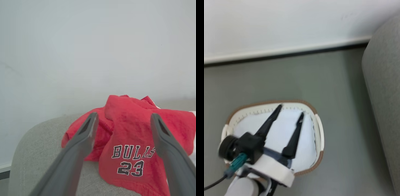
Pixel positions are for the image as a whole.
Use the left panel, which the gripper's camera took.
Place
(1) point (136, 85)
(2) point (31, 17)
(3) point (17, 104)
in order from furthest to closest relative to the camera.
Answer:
(1) point (136, 85), (3) point (17, 104), (2) point (31, 17)

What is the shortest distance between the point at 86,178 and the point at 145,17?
19.95 inches

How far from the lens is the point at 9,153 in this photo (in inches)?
21.21

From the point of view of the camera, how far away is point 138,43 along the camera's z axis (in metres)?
0.487

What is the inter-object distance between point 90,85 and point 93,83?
0.017m

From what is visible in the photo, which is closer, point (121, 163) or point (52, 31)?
point (121, 163)

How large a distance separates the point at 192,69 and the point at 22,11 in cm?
74.8

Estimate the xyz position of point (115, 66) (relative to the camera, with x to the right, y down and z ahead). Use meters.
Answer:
(0.065, -0.119, 0.505)

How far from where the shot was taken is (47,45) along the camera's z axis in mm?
415

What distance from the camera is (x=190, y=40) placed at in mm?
543

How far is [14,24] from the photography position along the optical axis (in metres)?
0.373

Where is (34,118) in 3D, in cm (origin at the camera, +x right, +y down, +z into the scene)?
(-22.0, 7.4, 50.6)

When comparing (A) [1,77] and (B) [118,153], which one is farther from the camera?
(A) [1,77]

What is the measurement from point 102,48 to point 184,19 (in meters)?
0.363

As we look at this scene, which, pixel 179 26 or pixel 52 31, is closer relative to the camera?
pixel 52 31

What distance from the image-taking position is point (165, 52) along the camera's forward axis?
537 mm

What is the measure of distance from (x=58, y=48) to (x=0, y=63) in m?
0.156

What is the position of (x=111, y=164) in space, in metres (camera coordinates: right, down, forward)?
(0.016, 0.083, 0.159)

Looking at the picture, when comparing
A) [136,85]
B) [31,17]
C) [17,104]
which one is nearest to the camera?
[31,17]

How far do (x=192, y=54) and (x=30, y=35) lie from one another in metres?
0.667

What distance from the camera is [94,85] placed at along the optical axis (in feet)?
1.696

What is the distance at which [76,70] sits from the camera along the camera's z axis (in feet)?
1.546

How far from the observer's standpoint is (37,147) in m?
0.293
